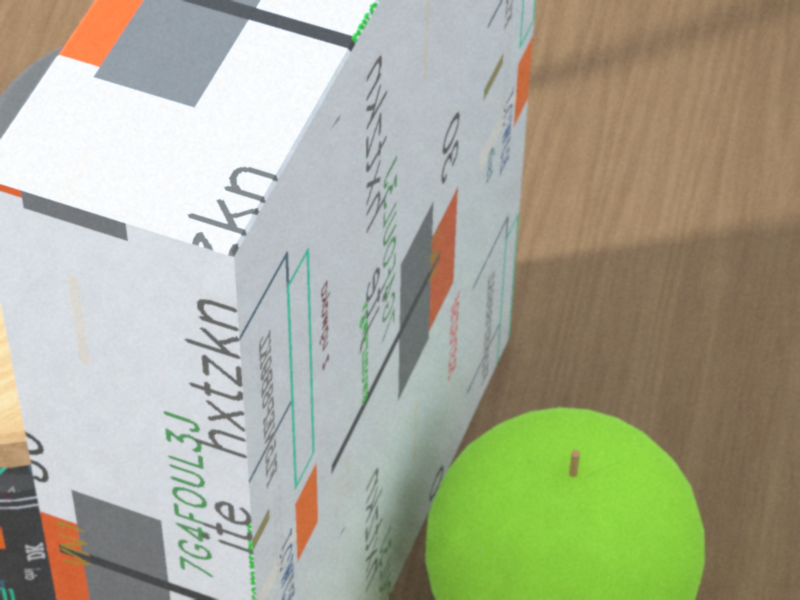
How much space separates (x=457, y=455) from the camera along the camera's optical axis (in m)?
0.781

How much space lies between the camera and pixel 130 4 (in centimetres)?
52.9

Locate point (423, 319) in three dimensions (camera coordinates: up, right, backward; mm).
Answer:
(-5, 7, -673)

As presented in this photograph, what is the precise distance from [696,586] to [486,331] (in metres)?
0.117

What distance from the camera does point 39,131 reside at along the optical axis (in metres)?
0.504

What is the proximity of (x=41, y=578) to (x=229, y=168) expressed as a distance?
0.227 metres

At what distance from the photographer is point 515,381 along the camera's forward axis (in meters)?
0.801

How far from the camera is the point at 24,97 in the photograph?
855 millimetres

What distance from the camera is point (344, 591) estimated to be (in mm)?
681

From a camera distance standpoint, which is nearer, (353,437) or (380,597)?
(353,437)

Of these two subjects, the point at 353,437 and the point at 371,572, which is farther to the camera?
the point at 371,572

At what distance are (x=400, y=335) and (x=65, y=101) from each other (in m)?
0.167

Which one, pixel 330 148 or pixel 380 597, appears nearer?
pixel 330 148

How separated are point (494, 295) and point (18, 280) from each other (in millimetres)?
268

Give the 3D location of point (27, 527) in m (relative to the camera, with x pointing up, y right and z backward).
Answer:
(-0.063, -0.104, -0.665)

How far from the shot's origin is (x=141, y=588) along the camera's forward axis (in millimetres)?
605

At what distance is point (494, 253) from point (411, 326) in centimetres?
8.8

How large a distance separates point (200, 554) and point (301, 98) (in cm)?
12.9

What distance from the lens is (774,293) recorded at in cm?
82.6

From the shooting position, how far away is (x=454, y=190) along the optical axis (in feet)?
2.170

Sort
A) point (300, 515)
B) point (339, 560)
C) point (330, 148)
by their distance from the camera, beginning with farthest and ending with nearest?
point (339, 560) > point (300, 515) > point (330, 148)

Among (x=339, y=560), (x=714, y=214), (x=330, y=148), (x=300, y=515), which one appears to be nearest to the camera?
(x=330, y=148)

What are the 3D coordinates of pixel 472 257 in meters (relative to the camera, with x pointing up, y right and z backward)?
(0.013, 0.022, -0.712)
